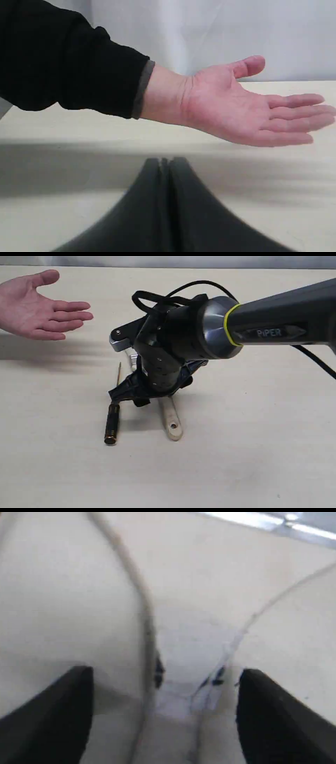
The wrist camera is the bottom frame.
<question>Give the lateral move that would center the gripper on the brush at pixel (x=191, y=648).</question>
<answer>1 cm to the right, roughly.</answer>
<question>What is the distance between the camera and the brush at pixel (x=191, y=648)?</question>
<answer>The camera is 13 cm from the brush at pixel (x=191, y=648).</answer>
